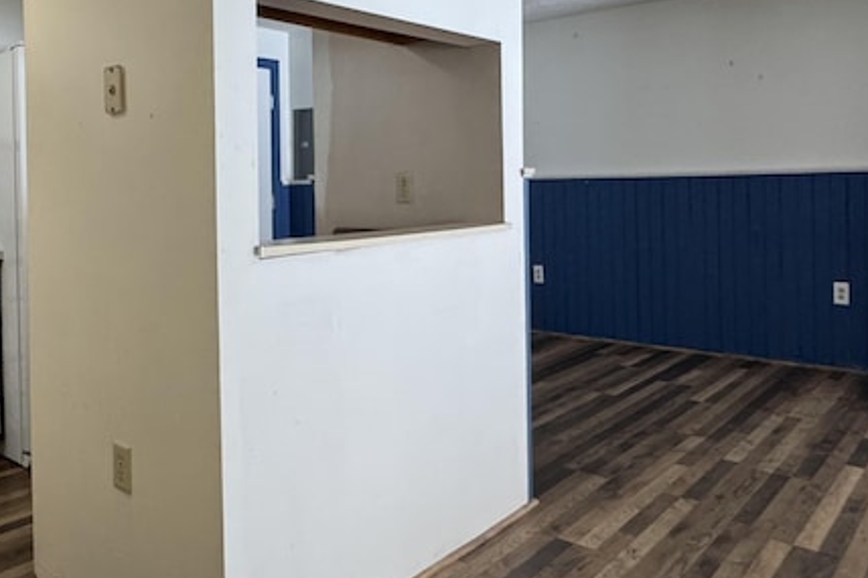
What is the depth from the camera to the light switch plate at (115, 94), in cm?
191.0
